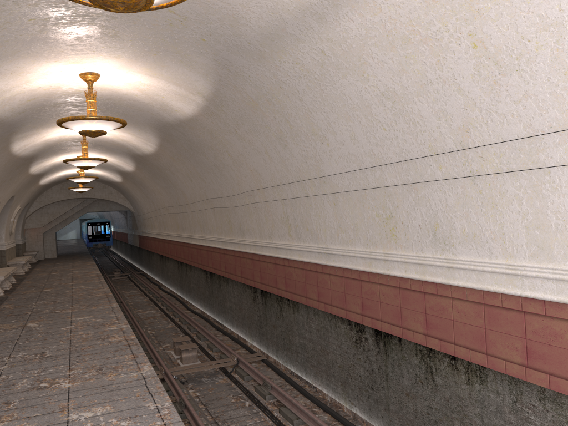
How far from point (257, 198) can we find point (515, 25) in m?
6.19

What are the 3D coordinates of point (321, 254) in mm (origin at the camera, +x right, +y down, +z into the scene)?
(538, 585, 6967)

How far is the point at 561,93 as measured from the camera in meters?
3.18

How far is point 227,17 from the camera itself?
16.5ft

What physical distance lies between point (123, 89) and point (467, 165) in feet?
20.3

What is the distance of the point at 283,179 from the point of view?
7.60 metres

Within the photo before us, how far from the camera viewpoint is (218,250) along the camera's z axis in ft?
39.5

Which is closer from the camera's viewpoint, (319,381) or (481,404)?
(481,404)

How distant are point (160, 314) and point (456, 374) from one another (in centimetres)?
1170

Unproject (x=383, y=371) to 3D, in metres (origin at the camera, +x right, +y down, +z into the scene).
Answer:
(1.19, 1.91, 5.92)

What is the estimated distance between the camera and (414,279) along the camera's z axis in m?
5.12

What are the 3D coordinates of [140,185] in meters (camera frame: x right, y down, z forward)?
(-5.59, -1.07, 19.17)

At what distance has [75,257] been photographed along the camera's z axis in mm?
25924

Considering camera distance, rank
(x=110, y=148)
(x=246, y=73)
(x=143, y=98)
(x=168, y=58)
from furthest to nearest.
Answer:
(x=110, y=148), (x=143, y=98), (x=168, y=58), (x=246, y=73)

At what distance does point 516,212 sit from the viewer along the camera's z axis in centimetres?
383

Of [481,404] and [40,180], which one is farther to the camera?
[40,180]

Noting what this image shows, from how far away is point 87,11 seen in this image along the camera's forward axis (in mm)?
5246

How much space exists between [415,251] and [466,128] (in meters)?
1.52

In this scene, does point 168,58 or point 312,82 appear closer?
point 312,82

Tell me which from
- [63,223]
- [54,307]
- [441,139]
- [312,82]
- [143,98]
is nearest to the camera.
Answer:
[441,139]

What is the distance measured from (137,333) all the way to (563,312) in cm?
1010

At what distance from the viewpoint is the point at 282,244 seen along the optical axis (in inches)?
325

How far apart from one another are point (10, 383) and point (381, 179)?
186 inches
